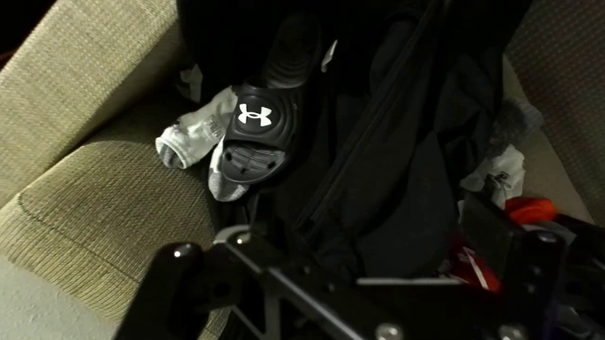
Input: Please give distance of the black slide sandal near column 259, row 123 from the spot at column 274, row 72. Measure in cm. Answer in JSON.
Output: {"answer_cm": 9.1}
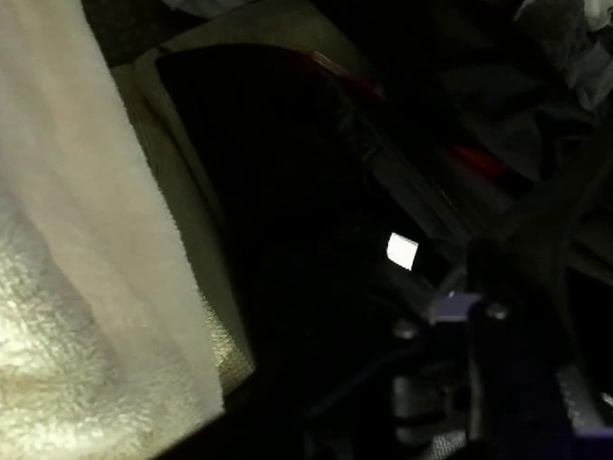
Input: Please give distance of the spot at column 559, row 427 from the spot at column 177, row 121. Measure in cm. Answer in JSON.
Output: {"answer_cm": 69.7}
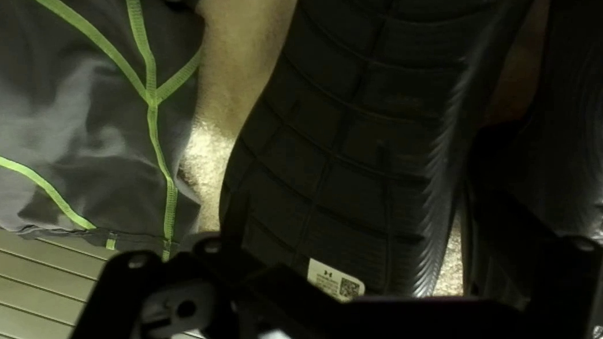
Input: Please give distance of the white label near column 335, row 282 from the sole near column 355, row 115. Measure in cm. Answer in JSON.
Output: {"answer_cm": 7.2}
